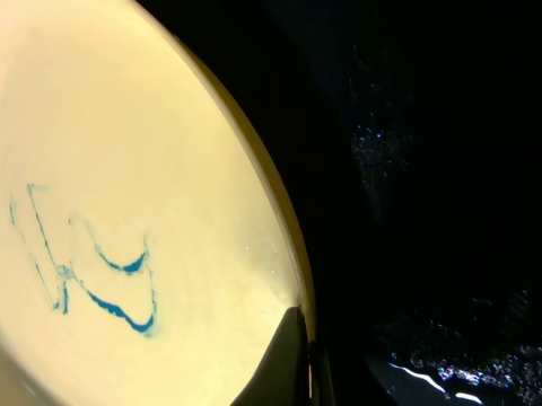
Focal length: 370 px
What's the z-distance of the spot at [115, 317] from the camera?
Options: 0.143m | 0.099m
0.143m
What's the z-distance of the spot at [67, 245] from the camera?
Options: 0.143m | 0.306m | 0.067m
0.143m
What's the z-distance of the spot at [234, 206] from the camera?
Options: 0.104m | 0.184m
0.104m
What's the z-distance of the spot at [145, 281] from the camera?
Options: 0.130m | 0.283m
0.130m
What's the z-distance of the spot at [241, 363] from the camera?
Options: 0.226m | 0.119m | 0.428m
0.119m
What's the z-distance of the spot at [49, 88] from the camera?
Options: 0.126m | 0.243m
0.126m
